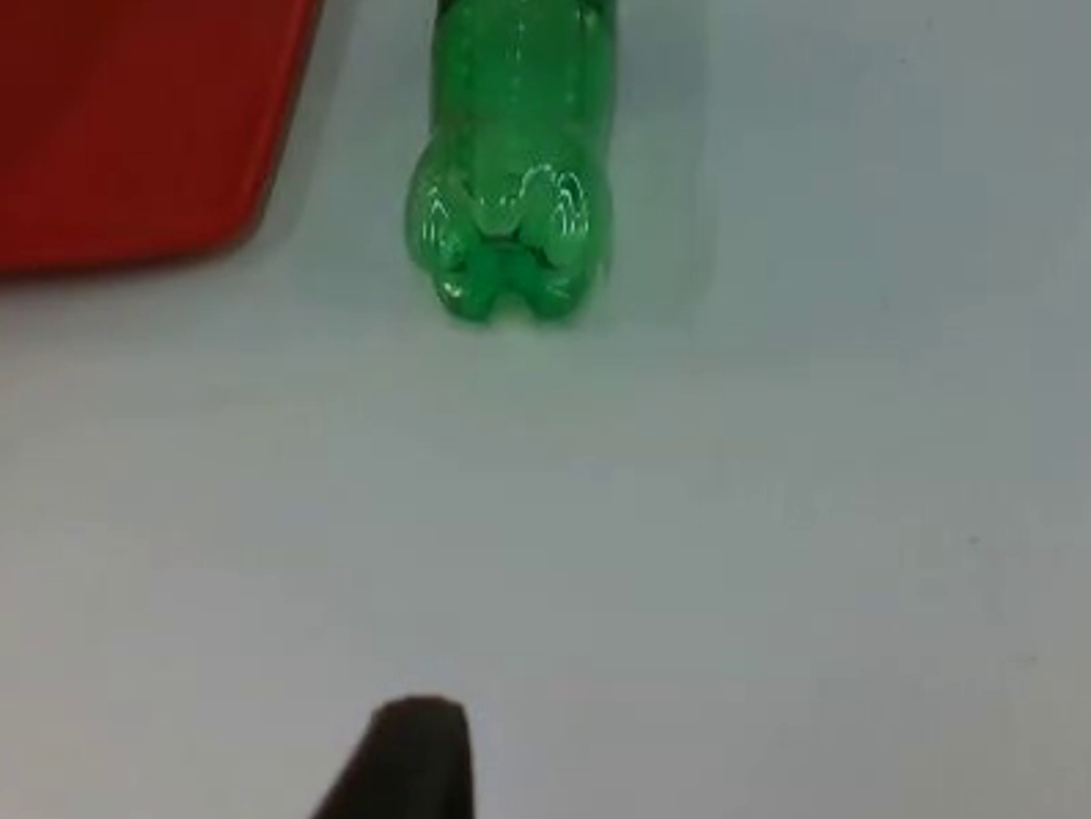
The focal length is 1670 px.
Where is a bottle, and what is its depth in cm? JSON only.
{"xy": [507, 207], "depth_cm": 47.9}
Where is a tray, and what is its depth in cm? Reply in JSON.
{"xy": [61, 92], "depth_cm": 58.7}
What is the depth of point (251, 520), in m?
0.470
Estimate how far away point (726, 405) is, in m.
0.486
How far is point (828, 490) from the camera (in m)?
0.464
